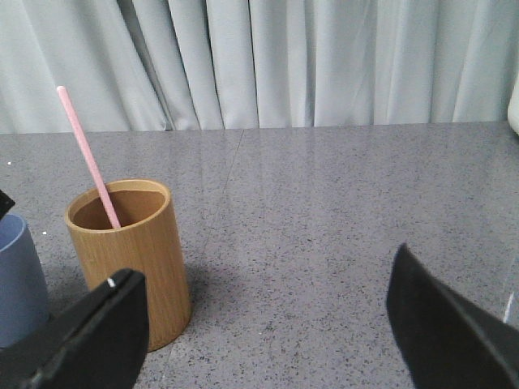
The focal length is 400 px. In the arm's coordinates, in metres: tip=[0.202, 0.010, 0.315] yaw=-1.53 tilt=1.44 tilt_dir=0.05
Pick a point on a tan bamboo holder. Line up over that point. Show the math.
Tan bamboo holder: at (144, 246)
Spot straight below the gripper: below the image
Offset right in the image ≈ -0.099 m
Offset up in the image ≈ 0.155 m
Image right, in the arm's axes = (cos(yaw), sin(yaw)) = (cos(-1.53), sin(-1.53)) = (0.041, -0.999)
Image up, in the arm's axes = (-sin(yaw), cos(yaw)) = (0.999, 0.041)
Move = offset right × image right + offset up × image up = -0.099 × (0.041, -0.999) + 0.155 × (0.999, 0.041) = (0.151, 0.105) m
Goal = tip + move = (0.202, 0.010) + (0.151, 0.105) = (0.353, 0.115) m
Length of the move = √(0.151² + 0.105²) = 0.184 m
Lined up before moving (within 0.02 m)? 0.184 ≥ 0.02, so no
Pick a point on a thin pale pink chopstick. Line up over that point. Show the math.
Thin pale pink chopstick: at (62, 91)
Spot straight below the gripper: below the image
Offset right in the image ≈ -0.167 m
Offset up in the image ≈ 0.246 m
Image right, in the arm's axes = (cos(yaw), sin(yaw)) = (cos(-1.53), sin(-1.53)) = (0.041, -0.999)
Image up, in the arm's axes = (-sin(yaw), cos(yaw)) = (0.999, 0.041)
Move = offset right × image right + offset up × image up = -0.167 × (0.041, -0.999) + 0.246 × (0.999, 0.041) = (0.239, 0.177) m
Goal = tip + move = (0.202, 0.010) + (0.239, 0.177) = (0.441, 0.187) m
Length of the move = √(0.239² + 0.177²) = 0.297 m
Lined up before moving (within 0.02 m)? 0.297 ≥ 0.02, so no
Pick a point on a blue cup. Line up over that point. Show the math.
Blue cup: at (24, 295)
Spot straight below the gripper: below the image
Offset right in the image ≈ -0.219 m
Offset up in the image ≈ 0.171 m
Image right, in the arm's axes = (cos(yaw), sin(yaw)) = (cos(-1.53), sin(-1.53)) = (0.041, -0.999)
Image up, in the arm's axes = (-sin(yaw), cos(yaw)) = (0.999, 0.041)
Move = offset right × image right + offset up × image up = -0.219 × (0.041, -0.999) + 0.171 × (0.999, 0.041) = (0.162, 0.226) m
Goal = tip + move = (0.202, 0.010) + (0.162, 0.226) = (0.364, 0.236) m
Length of the move = √(0.162² + 0.226²) = 0.278 m
Lined up before moving (within 0.02 m)? 0.278 ≥ 0.02, so no
